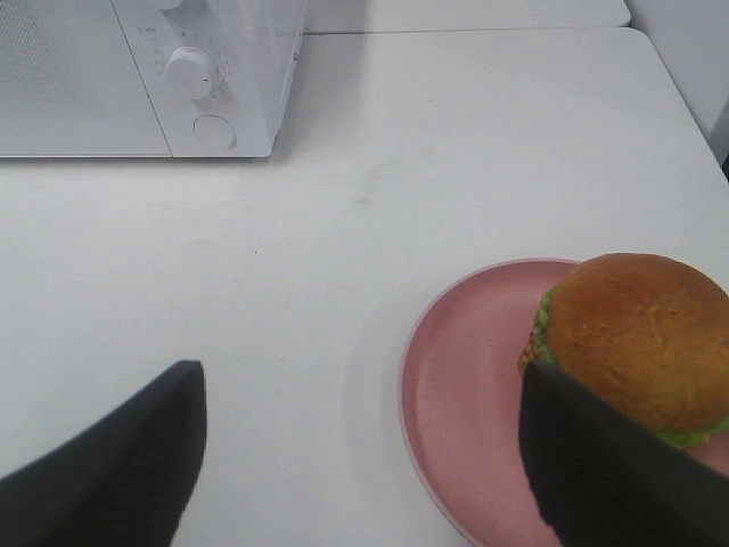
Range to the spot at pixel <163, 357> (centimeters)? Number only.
40.3
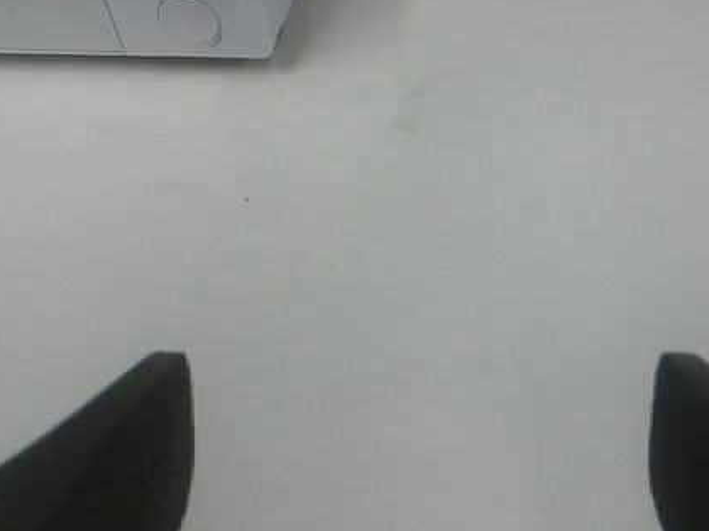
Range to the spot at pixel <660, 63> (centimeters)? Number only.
51.3
